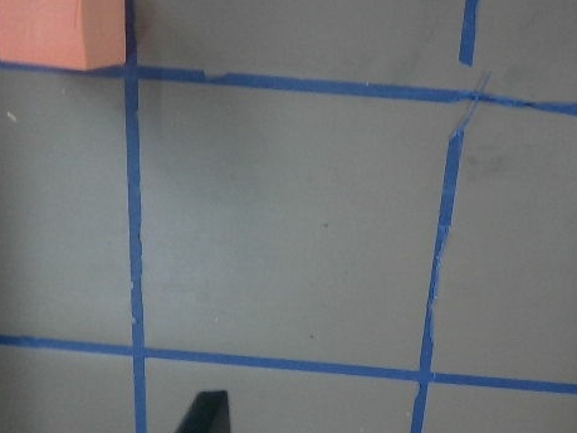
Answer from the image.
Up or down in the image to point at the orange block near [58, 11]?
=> Up.
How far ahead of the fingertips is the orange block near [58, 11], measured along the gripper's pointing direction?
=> About 21.6 centimeters.
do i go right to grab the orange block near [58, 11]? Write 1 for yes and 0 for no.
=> 0
